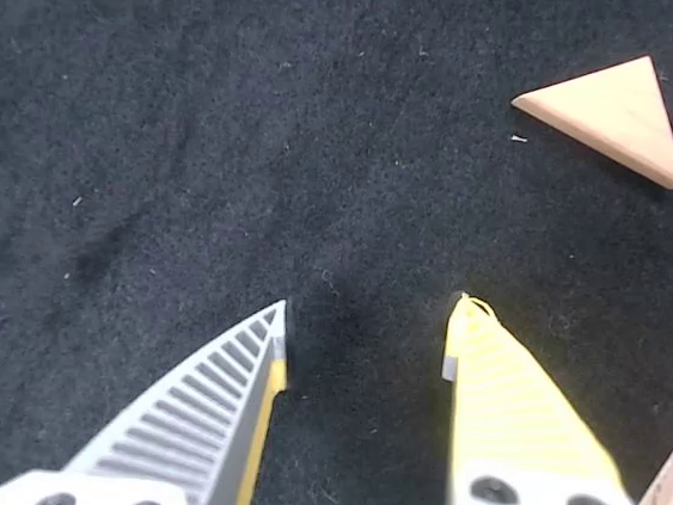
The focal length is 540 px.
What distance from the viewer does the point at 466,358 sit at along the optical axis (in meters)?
0.111

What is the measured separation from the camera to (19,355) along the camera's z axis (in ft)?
0.449

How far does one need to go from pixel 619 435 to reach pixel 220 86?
13.9 centimetres

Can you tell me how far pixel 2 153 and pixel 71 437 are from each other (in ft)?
0.244

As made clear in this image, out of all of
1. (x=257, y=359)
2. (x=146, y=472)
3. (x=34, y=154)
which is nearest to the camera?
(x=146, y=472)

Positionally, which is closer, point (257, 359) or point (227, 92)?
point (257, 359)

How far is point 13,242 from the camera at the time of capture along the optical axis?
0.136 m

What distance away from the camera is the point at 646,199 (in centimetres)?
14.6

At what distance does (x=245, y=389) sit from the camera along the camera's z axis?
3.86 inches

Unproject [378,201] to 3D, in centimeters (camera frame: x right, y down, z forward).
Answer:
(1.1, -1.3, 14.2)

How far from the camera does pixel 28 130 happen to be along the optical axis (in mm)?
135

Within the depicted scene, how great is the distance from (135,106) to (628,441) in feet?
0.509

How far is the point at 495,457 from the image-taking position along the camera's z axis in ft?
0.274

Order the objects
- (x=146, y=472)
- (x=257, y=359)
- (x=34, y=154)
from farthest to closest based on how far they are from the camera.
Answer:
(x=34, y=154), (x=257, y=359), (x=146, y=472)

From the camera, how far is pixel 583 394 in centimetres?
14.7

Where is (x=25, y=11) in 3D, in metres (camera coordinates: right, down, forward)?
(-0.079, -0.061, 0.134)

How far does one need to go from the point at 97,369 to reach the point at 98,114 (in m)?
0.065

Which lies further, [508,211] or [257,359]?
[508,211]

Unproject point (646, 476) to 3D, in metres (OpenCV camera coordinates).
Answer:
(0.082, 0.059, 0.149)

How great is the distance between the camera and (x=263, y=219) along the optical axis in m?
0.140

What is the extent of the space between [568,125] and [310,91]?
0.217ft

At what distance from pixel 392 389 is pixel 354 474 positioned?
2.4 cm
